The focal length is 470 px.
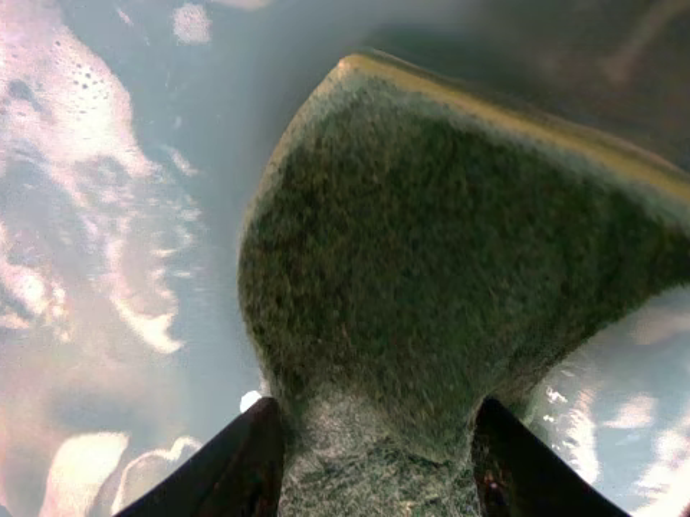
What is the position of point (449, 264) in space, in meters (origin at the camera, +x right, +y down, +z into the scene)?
(0.018, 0.001, 0.081)

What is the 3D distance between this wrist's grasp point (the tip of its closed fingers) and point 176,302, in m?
0.05

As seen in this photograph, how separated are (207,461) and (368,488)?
1.51 inches

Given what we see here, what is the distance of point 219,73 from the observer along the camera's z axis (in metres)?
0.08

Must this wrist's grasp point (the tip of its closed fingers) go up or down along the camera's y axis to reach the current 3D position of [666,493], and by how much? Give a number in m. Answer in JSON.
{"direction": "down", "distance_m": 0.021}

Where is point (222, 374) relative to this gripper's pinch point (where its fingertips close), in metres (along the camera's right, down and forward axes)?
(-0.032, -0.009, 0.006)

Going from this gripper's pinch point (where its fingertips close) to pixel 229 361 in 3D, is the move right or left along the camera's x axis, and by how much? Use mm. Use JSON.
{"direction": "left", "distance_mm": 30}

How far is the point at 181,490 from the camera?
6.0 centimetres

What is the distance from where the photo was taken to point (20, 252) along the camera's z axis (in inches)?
3.69

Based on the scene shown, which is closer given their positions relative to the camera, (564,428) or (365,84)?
(365,84)

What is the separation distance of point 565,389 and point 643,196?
0.04 metres

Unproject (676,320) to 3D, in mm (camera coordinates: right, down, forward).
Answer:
(66, 13, 88)

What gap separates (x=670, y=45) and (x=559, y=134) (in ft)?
0.07

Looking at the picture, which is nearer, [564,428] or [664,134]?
[664,134]

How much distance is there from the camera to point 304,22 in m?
0.08

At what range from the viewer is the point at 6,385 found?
0.344 ft

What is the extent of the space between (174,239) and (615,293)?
83 millimetres

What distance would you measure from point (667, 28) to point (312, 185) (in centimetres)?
6.4

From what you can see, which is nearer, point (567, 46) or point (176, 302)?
point (567, 46)

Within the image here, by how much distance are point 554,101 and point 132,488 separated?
0.12 meters

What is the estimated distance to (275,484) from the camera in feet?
0.30

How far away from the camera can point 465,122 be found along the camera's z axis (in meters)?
0.08

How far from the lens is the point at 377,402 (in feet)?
0.29

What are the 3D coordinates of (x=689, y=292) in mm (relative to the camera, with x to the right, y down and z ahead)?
(67, 7, 86)

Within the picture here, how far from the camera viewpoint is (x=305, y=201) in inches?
3.26
